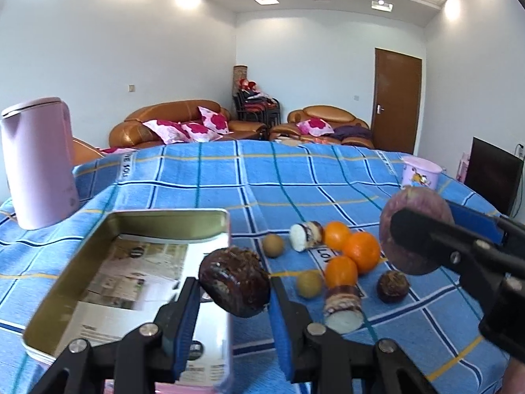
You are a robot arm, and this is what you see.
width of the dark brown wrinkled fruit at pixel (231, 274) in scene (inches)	1.1
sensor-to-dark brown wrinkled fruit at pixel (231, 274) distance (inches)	4.1
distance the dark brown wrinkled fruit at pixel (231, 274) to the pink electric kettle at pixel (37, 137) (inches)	15.1
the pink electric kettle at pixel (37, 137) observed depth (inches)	10.6
